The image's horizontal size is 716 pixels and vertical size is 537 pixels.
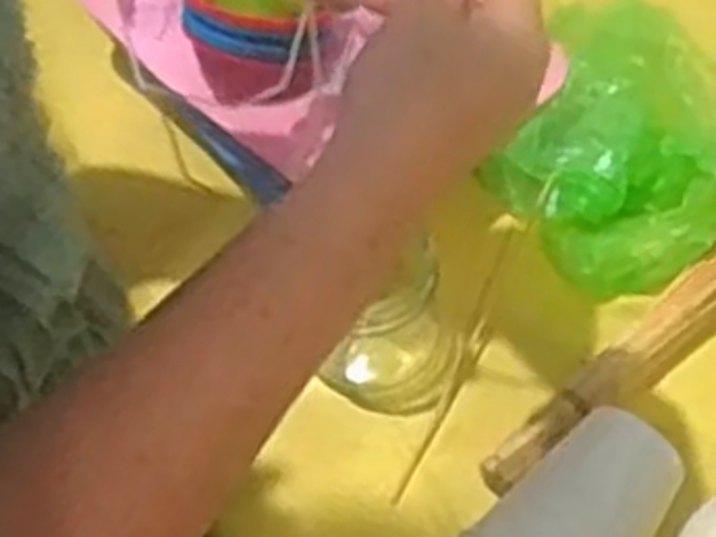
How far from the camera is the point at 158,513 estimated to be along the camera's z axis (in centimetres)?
38.7

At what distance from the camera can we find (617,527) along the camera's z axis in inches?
23.05

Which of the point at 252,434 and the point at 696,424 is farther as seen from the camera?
the point at 696,424

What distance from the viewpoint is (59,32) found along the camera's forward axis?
30.71 inches

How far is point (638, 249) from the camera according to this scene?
0.697 metres

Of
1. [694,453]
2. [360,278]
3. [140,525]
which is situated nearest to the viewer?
[140,525]

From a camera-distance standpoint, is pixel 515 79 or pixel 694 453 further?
pixel 694 453

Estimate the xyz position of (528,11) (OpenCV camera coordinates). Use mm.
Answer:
(60, -91, 469)

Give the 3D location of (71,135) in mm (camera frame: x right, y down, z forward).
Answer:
(-158, -75, 783)

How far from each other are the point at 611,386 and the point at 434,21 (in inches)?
10.02

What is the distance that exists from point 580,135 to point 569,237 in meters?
0.056

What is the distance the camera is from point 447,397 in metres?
0.675

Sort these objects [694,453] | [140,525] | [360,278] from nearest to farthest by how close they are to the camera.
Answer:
[140,525], [360,278], [694,453]

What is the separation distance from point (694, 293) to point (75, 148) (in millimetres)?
354

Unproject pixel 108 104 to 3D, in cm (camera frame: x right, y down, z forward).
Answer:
(-13.8, -9.3, 78.4)

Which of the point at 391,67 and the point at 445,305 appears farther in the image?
the point at 445,305

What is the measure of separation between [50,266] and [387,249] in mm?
134

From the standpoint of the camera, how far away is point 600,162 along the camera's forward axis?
697 millimetres

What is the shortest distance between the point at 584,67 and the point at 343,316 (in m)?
0.362

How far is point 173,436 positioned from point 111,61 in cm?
43.6

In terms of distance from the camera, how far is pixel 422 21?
0.453 m

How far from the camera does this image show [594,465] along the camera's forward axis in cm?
58.8

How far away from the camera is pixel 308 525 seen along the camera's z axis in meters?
0.642
